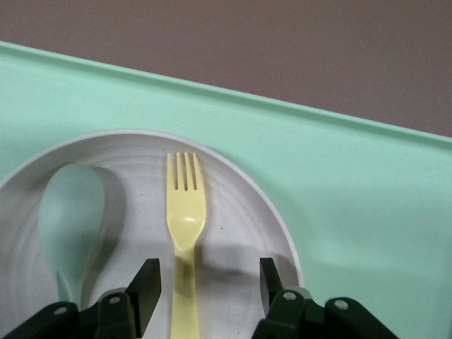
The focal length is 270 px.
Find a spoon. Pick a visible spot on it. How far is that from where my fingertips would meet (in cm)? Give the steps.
Where the fingertips would meet: at (209, 270), depth ~ 16.4 cm
Spoon: at (70, 219), depth ~ 15.0 cm
Forward = object depth - fingertip depth = 15.0 - 16.4 = -1.4 cm
Right of the fingertips ~ -7.6 cm
Down from the fingertips ~ -3.3 cm
Straight-line distance = sqrt(forward**2 + right**2 + down**2) = sqrt((-1.4)**2 + (-7.6)**2 + (-3.3)**2) = 8.4 cm
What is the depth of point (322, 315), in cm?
10.7
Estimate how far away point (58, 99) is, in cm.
17.9
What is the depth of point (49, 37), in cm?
18.0
